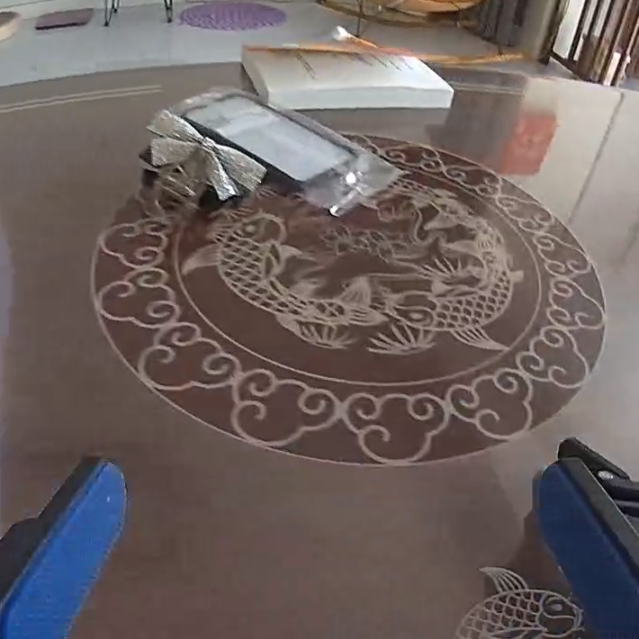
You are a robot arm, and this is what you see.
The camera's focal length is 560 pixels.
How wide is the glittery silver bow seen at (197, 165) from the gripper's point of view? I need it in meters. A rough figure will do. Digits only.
0.04
